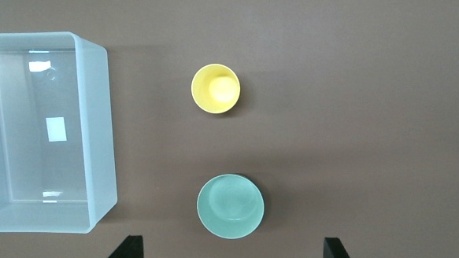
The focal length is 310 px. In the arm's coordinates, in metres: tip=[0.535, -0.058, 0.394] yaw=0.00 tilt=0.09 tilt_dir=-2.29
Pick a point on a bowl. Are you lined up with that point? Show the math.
Bowl: pixel (230, 200)
Going straight down, the gripper lands at: (262, 125)
Offset right in the picture: about -0.064 m
Offset up in the picture: about -0.146 m
Picture right, in the arm's axes = (cos(yaw), sin(yaw)) = (cos(0.00), sin(0.00)) = (1.000, 0.000)
Picture up, in the arm's axes = (-sin(yaw), cos(yaw)) = (0.000, 1.000)
Move = offset right * picture right + offset up * picture up = -0.064 * (1.000, 0.000) + (-0.146) * (0.000, 1.000) = (-0.064, -0.146) m
Goal = tip + move = (0.535, -0.058) + (-0.064, -0.146) = (0.471, -0.204) m
Length of the move = sqrt((-0.064)^2 + (-0.146)^2) = 0.159 m
Lined up (within 0.02 m)? 0.159 >= 0.02, so no
